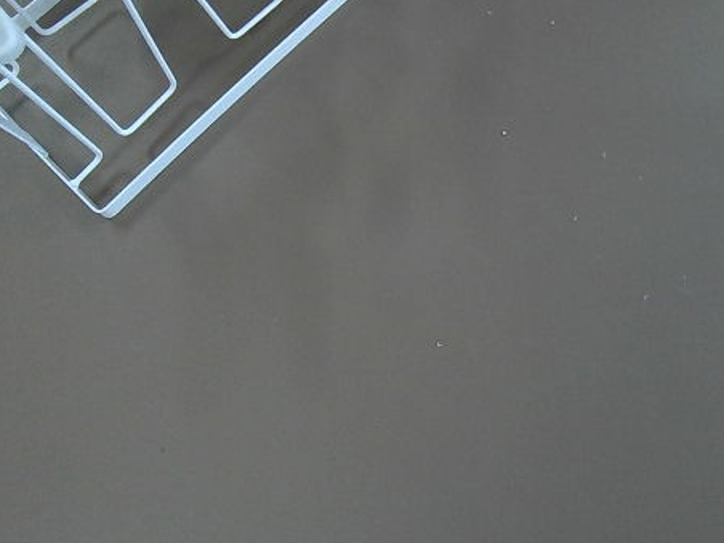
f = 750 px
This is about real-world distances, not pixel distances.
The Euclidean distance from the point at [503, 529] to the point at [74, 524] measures 0.23 m.
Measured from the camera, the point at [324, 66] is 0.45 m away.
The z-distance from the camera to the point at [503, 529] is 0.40 m.
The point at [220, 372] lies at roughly 0.43 m from the camera.
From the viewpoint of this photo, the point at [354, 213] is 0.44 m away.
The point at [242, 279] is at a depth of 0.44 m.
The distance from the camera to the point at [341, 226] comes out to 0.44 m.
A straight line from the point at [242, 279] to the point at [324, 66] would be 0.14 m long.
